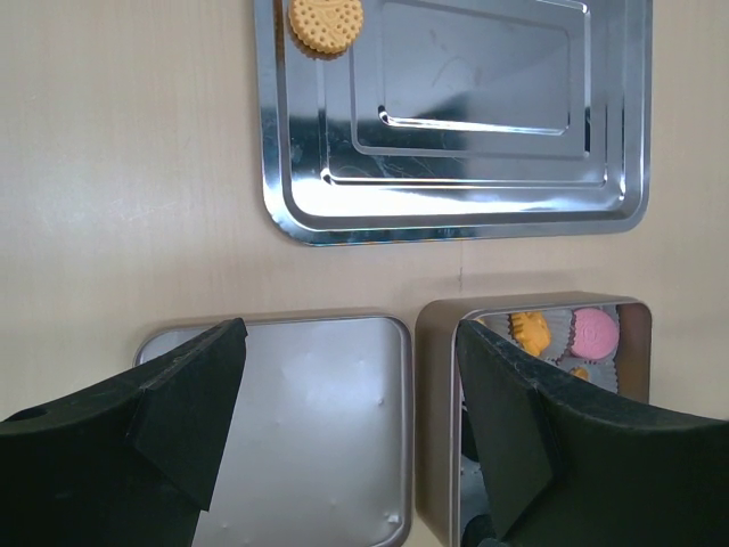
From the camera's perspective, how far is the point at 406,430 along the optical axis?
337 mm

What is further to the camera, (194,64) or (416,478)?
(416,478)

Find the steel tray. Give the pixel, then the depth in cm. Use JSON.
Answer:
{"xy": [456, 211], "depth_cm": 34.1}

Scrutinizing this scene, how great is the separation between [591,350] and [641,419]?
342 millimetres

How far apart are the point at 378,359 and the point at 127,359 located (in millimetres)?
164

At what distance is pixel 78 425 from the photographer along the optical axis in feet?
0.215

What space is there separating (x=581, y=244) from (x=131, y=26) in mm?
372

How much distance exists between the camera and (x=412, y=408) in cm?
33.3

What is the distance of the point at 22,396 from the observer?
0.246m

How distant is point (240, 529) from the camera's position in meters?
0.297

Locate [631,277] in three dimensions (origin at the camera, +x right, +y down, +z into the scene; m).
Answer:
(0.250, -0.002, 0.418)

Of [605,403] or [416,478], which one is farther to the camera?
[416,478]

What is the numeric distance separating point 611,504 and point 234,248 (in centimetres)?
25.8

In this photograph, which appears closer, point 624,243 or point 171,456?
point 171,456

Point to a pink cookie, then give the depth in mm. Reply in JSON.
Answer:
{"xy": [595, 332], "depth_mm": 371}

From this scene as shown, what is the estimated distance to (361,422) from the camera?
324 mm

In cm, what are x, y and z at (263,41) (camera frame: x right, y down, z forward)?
(-6.4, -14.8, 27.4)

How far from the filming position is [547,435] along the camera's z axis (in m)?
0.077

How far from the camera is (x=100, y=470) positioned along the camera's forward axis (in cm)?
6.9
